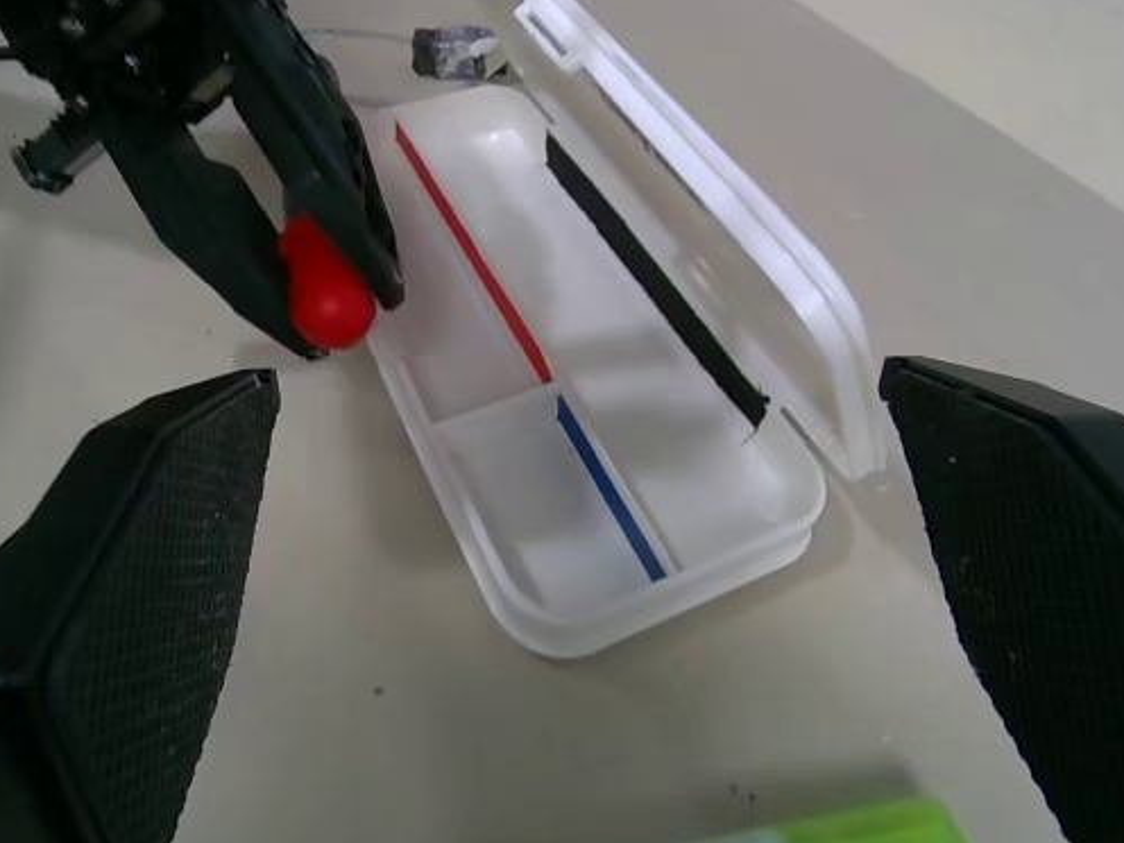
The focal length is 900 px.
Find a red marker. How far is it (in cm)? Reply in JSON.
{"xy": [334, 307], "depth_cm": 18.7}
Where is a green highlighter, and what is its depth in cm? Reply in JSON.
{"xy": [923, 823], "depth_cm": 16.1}
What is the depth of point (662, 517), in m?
0.22
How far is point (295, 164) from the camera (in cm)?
18.2
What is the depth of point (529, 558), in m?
0.21
